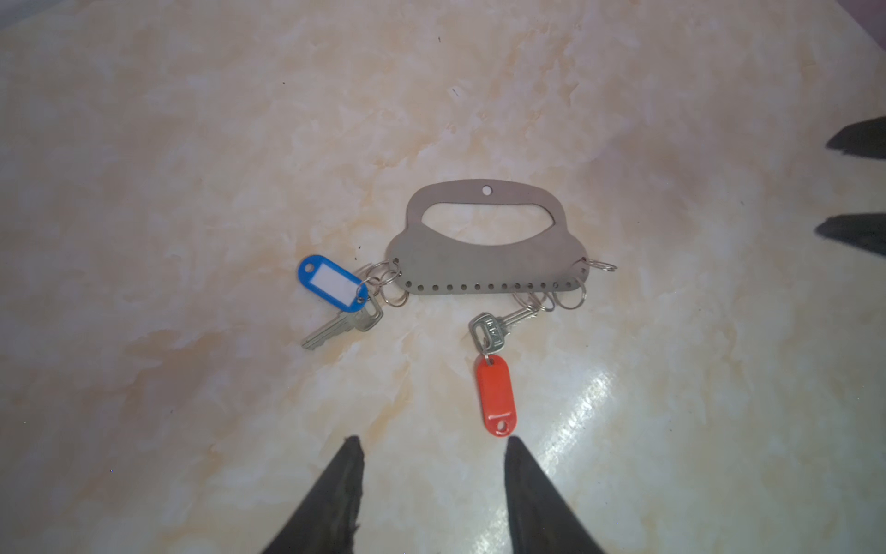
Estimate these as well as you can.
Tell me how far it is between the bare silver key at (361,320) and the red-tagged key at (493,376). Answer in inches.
3.7 inches

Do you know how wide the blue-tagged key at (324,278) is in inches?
0.8 inches

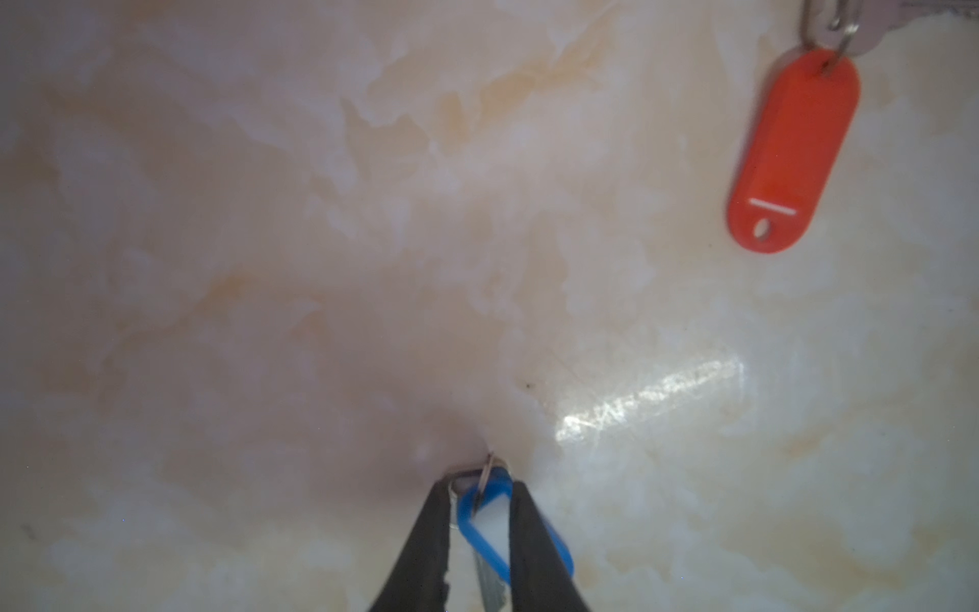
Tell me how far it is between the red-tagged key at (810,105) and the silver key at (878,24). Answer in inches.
1.0 inches

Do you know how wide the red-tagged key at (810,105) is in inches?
0.9 inches

